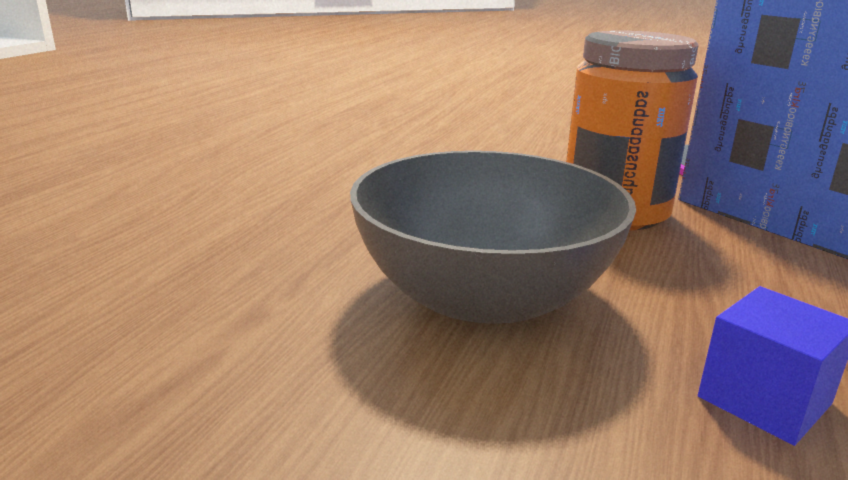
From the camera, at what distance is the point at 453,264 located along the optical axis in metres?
0.268

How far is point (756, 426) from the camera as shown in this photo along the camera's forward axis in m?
0.255

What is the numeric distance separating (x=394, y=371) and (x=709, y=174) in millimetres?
283

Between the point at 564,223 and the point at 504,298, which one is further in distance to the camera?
the point at 564,223

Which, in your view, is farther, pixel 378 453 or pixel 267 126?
pixel 267 126

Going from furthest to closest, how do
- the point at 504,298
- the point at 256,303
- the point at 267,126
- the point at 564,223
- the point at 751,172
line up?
the point at 267,126 > the point at 751,172 > the point at 564,223 > the point at 256,303 > the point at 504,298

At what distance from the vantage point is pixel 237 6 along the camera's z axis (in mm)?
1384

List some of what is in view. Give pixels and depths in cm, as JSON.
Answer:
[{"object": "cube", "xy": [775, 362], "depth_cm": 24.2}]

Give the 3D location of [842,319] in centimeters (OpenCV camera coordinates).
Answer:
(16.0, 3.0, 25.5)

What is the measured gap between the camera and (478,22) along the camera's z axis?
1.407 m

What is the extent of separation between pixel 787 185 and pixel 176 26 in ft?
3.799

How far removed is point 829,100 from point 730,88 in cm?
6.0

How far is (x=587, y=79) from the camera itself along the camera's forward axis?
0.399m

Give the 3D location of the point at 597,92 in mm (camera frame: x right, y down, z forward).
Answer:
(103, -88, 394)

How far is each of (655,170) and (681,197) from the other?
0.082m

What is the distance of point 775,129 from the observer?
1.333 ft

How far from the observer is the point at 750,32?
0.405 meters

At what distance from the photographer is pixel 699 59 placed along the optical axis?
1.030m
